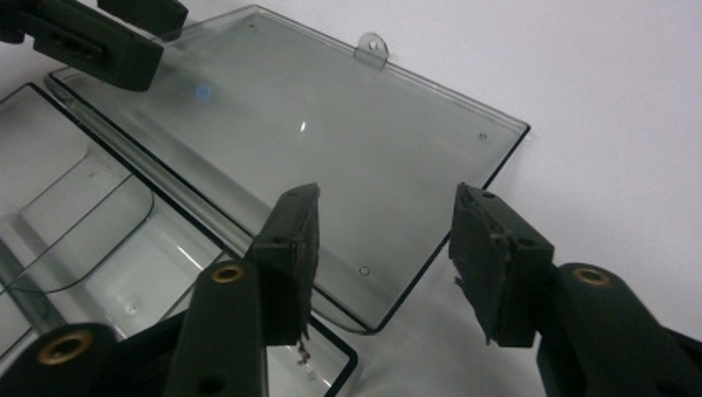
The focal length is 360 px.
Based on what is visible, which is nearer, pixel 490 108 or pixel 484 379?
pixel 484 379

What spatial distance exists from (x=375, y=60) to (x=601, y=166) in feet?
0.406

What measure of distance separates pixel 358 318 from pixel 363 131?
8.9cm

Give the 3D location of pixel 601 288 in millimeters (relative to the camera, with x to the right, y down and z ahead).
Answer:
(45, 16, 64)

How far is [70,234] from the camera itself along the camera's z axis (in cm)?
16.9

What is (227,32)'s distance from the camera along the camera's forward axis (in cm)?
22.6

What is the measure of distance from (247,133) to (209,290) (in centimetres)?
13.5

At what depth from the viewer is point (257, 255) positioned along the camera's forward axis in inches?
2.81

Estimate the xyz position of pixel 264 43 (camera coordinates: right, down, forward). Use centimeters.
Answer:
(-5.2, -9.4, 21.8)

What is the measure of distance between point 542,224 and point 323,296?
94mm

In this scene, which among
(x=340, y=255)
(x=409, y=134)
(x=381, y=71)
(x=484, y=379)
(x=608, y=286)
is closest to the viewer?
(x=608, y=286)

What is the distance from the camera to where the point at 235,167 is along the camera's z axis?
0.581 ft

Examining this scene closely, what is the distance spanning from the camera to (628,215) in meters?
0.146

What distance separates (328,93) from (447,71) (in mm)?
65

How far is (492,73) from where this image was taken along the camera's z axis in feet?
0.617

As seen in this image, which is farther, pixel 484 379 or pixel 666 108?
pixel 666 108

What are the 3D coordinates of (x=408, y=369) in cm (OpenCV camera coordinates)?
(2.1, 6.1, 12.8)

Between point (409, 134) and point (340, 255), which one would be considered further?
point (409, 134)

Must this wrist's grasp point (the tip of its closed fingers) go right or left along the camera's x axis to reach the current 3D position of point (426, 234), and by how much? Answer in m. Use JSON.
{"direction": "right", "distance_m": 0.023}

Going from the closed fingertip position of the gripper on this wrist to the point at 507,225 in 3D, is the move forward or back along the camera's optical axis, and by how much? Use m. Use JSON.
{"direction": "back", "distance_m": 0.036}

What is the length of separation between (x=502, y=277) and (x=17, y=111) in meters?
0.277

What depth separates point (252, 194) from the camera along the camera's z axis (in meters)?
0.169

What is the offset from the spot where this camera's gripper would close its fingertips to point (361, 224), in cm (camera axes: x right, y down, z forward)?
(-0.4, 0.5, 4.4)

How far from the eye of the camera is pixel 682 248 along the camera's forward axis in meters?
0.138

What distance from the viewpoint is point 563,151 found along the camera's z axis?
16.2 cm

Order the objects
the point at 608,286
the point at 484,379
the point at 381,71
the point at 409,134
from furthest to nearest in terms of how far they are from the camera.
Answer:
the point at 381,71 → the point at 409,134 → the point at 484,379 → the point at 608,286

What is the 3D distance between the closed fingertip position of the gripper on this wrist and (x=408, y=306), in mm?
46
